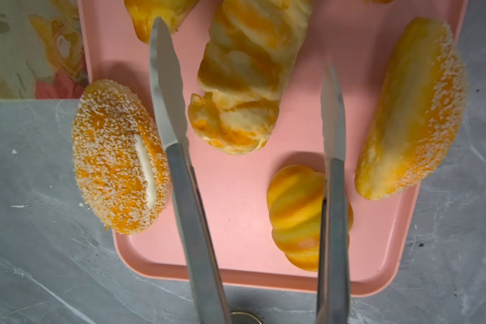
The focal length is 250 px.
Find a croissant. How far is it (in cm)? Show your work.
Location: (260, 24)
Edges: (206, 47), (291, 71)
Size in pixels = sqrt((291 - 206)^2 + (71 - 47)^2) = 88 px
Real size: about 5.7 cm
Depth = focal length * real size / size in pixels = 250 * 5.7 / 88 = 16.2 cm
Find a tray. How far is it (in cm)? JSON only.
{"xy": [354, 28], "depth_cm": 18.6}
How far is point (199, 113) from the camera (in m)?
0.170
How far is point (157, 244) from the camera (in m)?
0.249
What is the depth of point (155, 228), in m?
0.244
